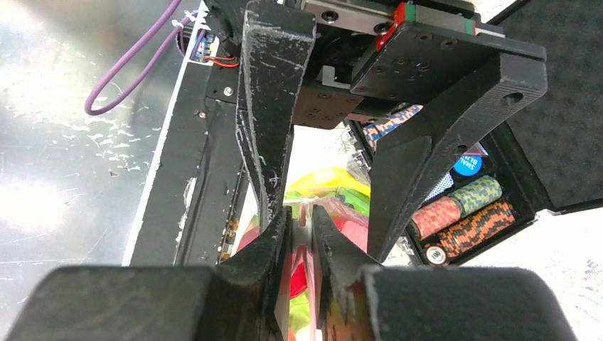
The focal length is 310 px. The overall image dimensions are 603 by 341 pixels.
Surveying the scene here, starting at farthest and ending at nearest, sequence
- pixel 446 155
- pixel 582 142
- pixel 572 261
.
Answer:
pixel 572 261 → pixel 582 142 → pixel 446 155

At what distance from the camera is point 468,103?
0.12 m

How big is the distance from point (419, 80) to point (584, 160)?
43.7 centimetres

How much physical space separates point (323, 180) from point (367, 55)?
33.4 cm

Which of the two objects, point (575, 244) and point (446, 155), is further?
point (575, 244)

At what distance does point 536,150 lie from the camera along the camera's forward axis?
17.88 inches

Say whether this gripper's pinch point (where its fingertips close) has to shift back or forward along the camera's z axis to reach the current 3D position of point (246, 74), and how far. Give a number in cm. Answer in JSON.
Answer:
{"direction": "back", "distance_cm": 4.2}

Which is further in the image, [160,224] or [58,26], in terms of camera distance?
[58,26]

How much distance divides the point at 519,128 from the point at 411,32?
1.516ft

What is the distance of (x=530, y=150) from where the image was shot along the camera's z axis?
45.9 centimetres

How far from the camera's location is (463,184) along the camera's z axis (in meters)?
0.47

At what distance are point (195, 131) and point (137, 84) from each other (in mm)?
114

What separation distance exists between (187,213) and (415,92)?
0.39m

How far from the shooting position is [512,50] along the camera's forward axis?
0.358 feet

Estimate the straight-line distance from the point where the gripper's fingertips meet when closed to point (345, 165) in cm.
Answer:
34.1

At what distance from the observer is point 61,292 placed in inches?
1.27

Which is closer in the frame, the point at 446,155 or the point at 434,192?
the point at 446,155

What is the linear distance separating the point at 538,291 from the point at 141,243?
1.591 ft

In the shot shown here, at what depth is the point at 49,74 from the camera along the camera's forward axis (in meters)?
0.46

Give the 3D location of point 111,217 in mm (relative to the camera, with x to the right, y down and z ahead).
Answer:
(-276, 63, 437)

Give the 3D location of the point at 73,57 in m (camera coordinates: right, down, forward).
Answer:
(-0.356, -0.181, 0.469)

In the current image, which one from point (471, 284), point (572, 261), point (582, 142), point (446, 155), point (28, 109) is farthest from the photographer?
point (572, 261)

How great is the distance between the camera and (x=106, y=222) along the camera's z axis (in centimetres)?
43.6

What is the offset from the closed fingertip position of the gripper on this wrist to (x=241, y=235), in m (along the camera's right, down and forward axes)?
(-0.092, 0.073, 0.306)

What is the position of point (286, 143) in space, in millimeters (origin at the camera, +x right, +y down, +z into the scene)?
(-7, -13, 131)

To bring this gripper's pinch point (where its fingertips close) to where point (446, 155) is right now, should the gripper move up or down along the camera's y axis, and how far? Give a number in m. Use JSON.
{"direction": "up", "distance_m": 0.027}

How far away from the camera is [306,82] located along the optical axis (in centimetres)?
14.8
